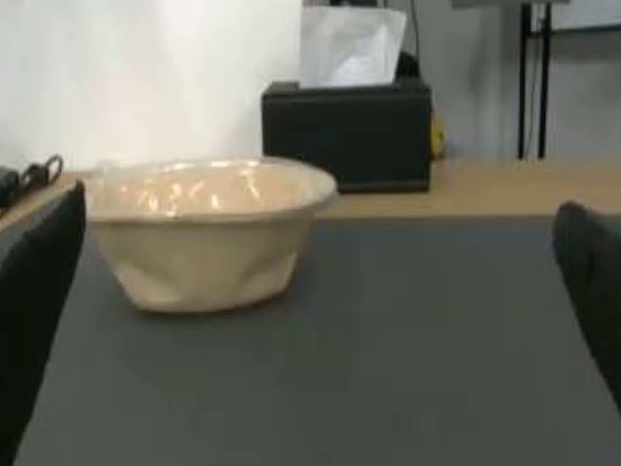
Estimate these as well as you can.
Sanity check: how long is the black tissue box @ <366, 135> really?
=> 7.6 inches
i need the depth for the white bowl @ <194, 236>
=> 16.8 inches
